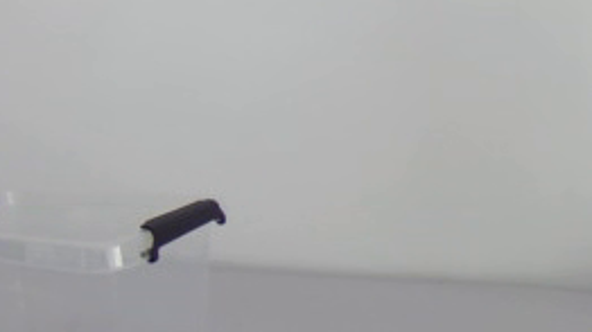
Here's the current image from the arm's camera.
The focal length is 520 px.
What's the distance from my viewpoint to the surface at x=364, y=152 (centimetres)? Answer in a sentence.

The surface at x=364, y=152 sits 77.7 cm from the camera.

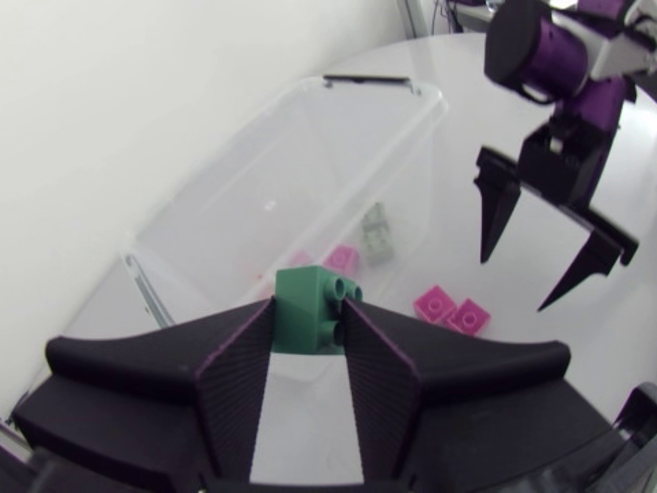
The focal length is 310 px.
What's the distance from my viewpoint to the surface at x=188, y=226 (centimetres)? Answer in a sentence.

The surface at x=188, y=226 sits 29.0 cm from the camera.

